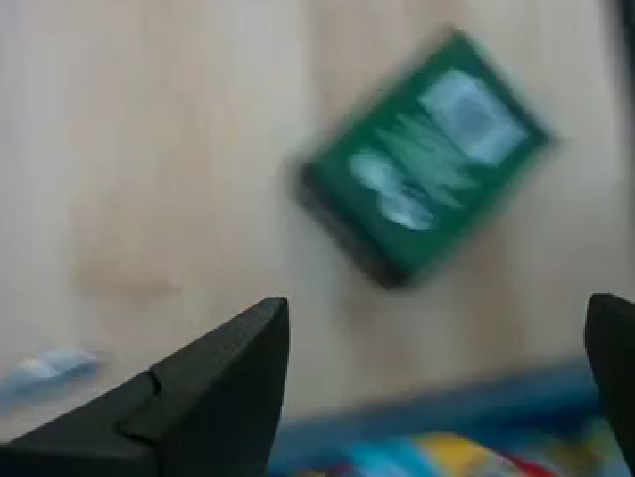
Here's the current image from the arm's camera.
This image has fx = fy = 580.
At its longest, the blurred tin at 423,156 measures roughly 3.3 in.
